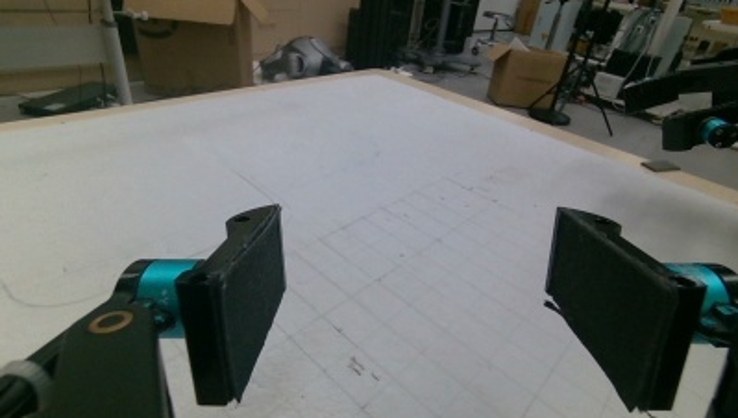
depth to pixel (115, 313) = 6.4 cm
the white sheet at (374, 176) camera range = 32.6 cm
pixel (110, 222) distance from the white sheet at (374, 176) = 18.4 cm
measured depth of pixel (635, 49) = 285.6 cm
